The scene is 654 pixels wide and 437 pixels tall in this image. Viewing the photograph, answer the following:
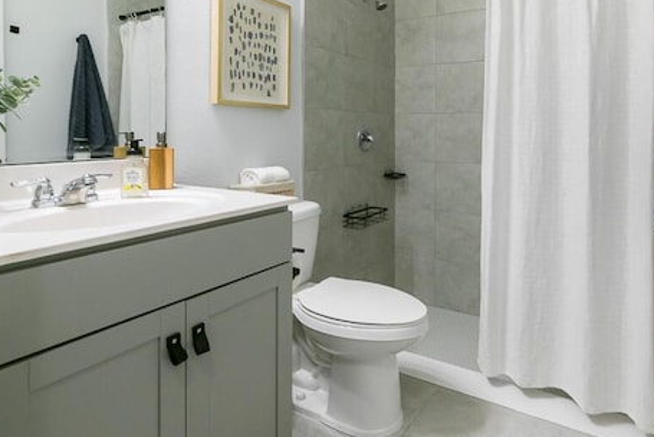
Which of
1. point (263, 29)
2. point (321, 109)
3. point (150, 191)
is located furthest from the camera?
point (321, 109)

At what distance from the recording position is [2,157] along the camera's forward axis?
1.24 metres

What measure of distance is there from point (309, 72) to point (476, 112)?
0.98 meters

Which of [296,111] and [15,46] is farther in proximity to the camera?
[296,111]

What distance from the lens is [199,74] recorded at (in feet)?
5.30

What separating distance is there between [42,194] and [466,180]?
1.97m

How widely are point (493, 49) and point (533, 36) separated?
0.51 feet

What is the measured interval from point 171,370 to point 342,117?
1547mm

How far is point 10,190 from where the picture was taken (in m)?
1.25

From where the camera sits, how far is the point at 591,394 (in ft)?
5.12

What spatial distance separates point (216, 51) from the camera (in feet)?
5.26

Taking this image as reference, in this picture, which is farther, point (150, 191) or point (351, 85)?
point (351, 85)

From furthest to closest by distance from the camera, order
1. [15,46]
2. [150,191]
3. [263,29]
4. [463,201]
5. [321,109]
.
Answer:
1. [463,201]
2. [321,109]
3. [263,29]
4. [150,191]
5. [15,46]

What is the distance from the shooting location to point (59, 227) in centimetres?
119

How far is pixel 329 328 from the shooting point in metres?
1.50

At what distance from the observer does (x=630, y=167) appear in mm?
1418

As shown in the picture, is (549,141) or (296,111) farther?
(296,111)

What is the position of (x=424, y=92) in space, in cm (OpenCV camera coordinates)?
(58, -75, 253)

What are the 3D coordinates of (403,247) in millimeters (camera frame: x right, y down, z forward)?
(484, 179, 2746)

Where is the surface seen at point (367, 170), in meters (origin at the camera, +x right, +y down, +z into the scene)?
(0.23, -0.27, 2.45)

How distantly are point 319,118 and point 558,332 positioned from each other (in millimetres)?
1377

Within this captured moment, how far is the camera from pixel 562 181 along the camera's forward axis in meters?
1.56

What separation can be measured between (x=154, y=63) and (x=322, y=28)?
2.83ft
